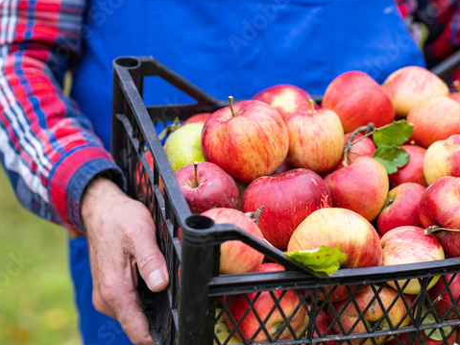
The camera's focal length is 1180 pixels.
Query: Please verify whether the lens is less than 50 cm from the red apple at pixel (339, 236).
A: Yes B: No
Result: B
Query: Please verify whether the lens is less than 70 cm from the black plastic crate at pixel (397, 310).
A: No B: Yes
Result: A
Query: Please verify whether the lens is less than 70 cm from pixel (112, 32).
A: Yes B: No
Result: B
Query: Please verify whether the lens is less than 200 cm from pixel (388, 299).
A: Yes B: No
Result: A
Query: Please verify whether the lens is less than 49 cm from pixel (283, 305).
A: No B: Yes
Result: A
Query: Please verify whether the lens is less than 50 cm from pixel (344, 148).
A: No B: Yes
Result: A
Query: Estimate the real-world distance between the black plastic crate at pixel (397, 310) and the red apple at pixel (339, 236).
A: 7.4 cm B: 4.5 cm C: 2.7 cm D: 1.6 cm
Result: A
